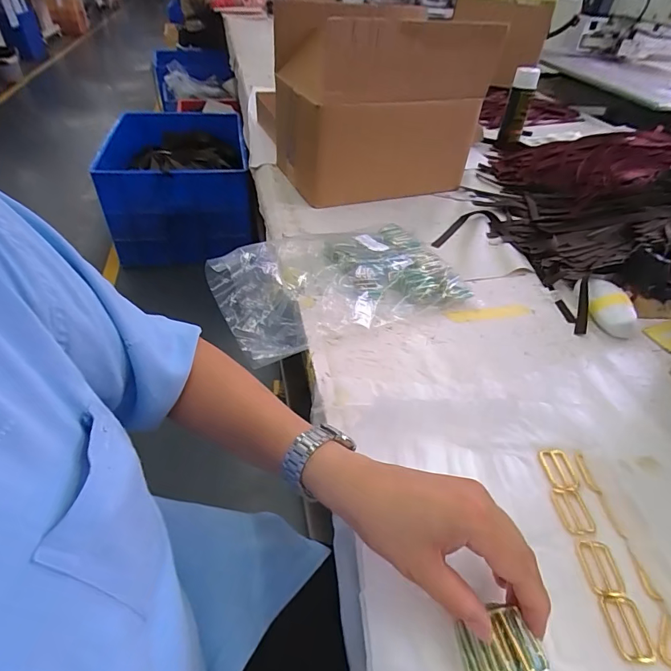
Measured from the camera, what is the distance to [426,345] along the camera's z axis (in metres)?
0.582

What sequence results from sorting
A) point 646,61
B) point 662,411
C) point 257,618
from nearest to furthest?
point 257,618 → point 662,411 → point 646,61

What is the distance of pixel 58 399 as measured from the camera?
233 mm

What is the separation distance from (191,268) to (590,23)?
6.526 ft

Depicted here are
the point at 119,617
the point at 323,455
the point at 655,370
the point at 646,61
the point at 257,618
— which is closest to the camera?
the point at 119,617

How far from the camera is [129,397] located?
35.5 centimetres

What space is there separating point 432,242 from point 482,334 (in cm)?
27.7

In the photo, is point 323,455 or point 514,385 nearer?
point 323,455

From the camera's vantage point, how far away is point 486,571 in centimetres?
35.0

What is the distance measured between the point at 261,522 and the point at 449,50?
858 mm

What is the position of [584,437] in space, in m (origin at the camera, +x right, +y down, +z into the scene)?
(0.277, 0.113, 0.467)

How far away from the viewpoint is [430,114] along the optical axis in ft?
2.724

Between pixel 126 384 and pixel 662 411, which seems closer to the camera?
pixel 126 384

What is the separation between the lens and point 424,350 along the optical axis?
0.575 m

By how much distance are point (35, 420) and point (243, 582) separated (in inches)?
12.30

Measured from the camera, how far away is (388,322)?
1.963ft

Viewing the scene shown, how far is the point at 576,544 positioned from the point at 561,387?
0.596 ft

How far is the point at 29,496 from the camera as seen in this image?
0.200 meters

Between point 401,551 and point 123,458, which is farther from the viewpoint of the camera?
point 401,551

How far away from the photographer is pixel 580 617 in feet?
1.128

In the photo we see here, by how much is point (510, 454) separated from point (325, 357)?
0.246m

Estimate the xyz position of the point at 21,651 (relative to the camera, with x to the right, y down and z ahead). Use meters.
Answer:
(-0.138, 0.139, 0.185)

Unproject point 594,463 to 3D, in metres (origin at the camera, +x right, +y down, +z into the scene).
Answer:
(0.277, 0.138, 0.449)
